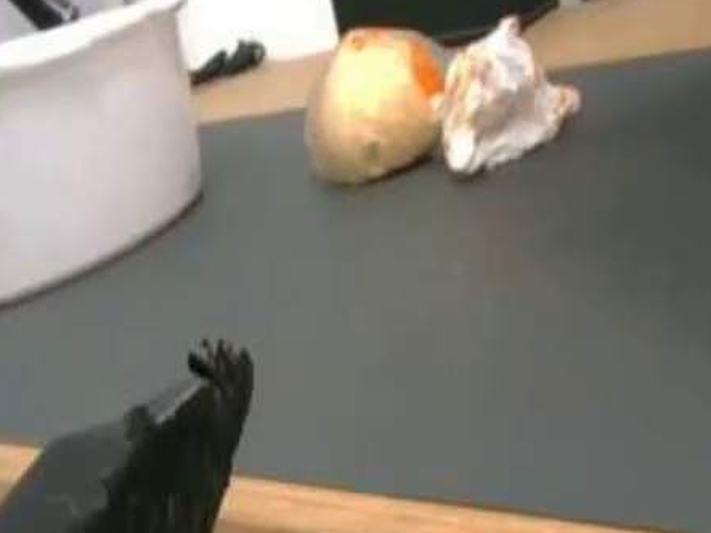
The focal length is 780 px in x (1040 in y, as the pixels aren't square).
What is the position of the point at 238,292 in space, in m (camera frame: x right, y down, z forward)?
(-0.055, 0.011, 0.402)

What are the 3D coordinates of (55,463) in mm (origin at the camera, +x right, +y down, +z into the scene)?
(-34, 17, 98)

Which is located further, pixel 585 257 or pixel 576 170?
pixel 576 170

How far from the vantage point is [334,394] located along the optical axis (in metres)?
0.288

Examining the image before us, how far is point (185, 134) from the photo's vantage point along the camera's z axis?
1.732ft

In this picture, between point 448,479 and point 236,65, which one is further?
point 236,65

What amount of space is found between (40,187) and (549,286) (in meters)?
0.284

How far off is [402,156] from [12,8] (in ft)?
3.137

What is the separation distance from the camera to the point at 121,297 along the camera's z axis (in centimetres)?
44.8

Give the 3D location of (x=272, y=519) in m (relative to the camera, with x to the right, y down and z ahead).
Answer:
(-0.025, 0.058, 0.243)

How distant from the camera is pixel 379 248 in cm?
38.9

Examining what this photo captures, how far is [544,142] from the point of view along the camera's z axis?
435mm

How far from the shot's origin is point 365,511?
0.228 m

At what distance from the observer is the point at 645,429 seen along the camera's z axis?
0.692ft

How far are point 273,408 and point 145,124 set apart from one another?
23.3cm

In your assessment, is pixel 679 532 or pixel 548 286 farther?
pixel 548 286

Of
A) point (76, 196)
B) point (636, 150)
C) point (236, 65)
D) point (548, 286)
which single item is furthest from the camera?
point (236, 65)

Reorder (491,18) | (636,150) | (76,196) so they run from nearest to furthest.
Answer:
(636,150), (76,196), (491,18)

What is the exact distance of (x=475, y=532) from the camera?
7.93 inches

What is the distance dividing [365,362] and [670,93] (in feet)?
0.842

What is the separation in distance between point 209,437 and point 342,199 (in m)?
0.358

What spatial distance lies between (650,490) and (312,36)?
34.96 inches

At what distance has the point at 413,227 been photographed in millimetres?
395
